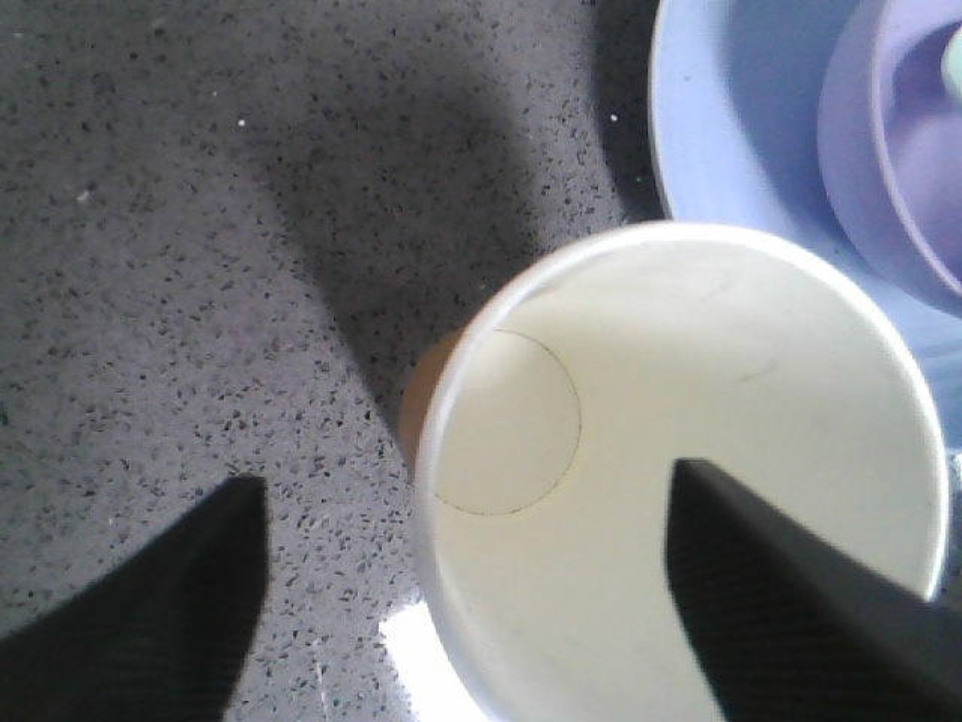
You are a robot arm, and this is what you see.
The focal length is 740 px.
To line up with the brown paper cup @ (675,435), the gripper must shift right.
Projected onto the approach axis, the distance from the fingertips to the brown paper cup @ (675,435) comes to 2.2 inches.
